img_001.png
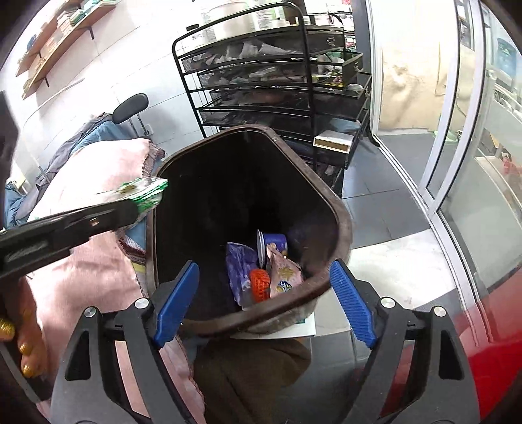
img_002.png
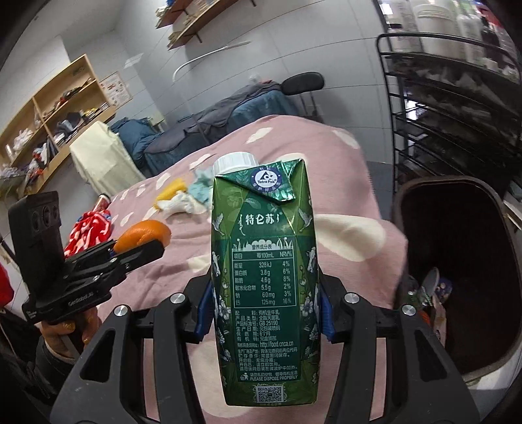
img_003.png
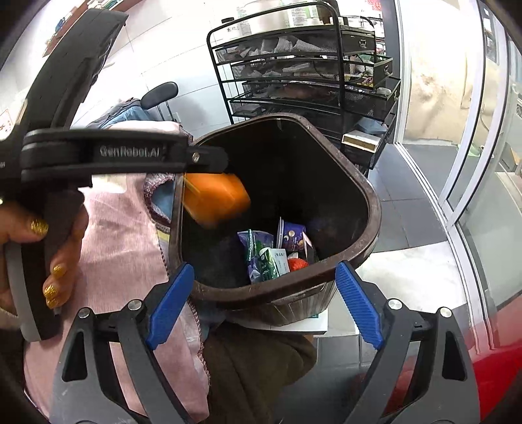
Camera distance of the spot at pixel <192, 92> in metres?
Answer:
1.12 meters
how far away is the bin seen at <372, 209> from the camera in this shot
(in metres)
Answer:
0.16 meters
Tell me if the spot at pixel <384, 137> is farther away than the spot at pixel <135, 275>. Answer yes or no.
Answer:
Yes
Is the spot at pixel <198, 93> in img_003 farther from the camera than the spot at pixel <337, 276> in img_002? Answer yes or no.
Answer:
Yes
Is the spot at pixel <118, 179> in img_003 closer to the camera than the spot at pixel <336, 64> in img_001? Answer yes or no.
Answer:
Yes
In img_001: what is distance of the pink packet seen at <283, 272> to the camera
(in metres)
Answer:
0.38 meters
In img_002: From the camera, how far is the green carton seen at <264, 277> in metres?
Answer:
0.08 meters
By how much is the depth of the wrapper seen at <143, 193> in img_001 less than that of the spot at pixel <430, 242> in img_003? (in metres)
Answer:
0.58 meters
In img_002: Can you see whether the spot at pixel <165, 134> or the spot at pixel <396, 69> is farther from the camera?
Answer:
The spot at pixel <165, 134>
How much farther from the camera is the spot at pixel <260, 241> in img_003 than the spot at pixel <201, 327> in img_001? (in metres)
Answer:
0.31 meters
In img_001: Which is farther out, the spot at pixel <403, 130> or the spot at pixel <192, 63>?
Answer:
The spot at pixel <403, 130>
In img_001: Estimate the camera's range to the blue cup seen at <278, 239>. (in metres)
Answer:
0.44 meters
